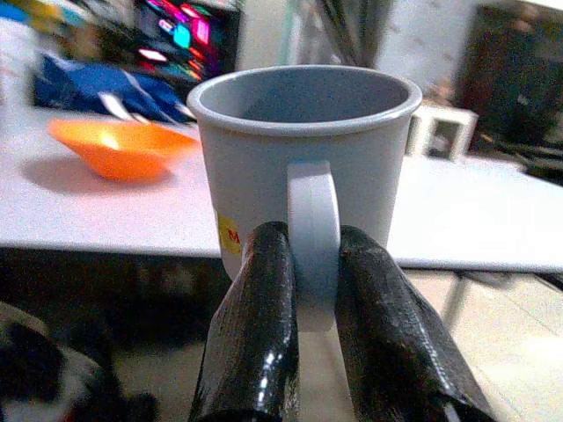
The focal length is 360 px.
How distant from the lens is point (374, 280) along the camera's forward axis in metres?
0.068

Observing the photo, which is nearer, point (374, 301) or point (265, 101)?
point (374, 301)

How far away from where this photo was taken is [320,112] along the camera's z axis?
6.42 inches

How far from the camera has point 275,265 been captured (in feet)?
0.239

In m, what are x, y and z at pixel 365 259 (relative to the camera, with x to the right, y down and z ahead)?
(0.018, 0.011, 0.074)

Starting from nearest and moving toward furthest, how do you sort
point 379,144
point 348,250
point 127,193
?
point 348,250
point 379,144
point 127,193

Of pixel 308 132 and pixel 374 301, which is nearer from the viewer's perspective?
pixel 374 301

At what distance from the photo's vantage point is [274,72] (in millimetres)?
160

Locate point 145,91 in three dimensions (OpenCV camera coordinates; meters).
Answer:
(-0.381, -0.323, 1.002)

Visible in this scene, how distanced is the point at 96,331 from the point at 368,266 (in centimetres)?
90.1

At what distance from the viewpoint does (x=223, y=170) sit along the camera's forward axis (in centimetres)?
12.3

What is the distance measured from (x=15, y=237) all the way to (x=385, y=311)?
1.147 ft

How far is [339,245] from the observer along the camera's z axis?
8.3 cm

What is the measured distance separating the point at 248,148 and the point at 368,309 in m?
0.061

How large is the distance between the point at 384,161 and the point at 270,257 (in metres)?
0.058

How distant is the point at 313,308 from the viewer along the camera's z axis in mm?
85

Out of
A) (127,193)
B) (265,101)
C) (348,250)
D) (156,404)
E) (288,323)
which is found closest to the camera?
(288,323)

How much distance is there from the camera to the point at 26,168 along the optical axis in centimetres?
45.2

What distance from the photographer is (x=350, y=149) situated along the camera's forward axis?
0.102 meters

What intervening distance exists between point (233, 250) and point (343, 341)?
7.4 centimetres

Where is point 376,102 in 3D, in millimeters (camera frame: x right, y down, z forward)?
(39, -43, 146)

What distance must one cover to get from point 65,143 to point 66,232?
0.156 metres

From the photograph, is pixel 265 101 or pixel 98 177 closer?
pixel 265 101
